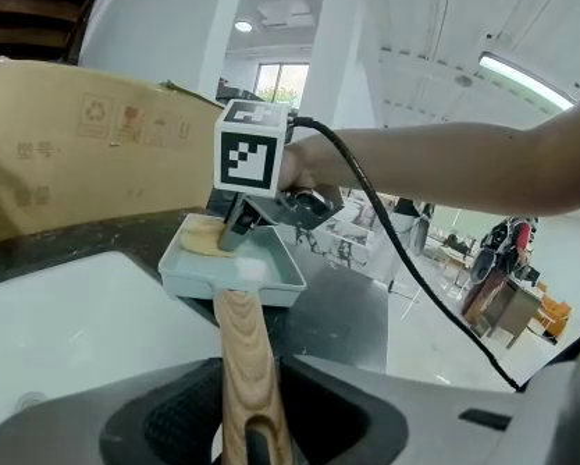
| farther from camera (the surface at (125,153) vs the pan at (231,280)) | the surface at (125,153) |
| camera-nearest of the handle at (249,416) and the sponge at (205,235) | the handle |
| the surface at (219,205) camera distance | 109.8 cm |
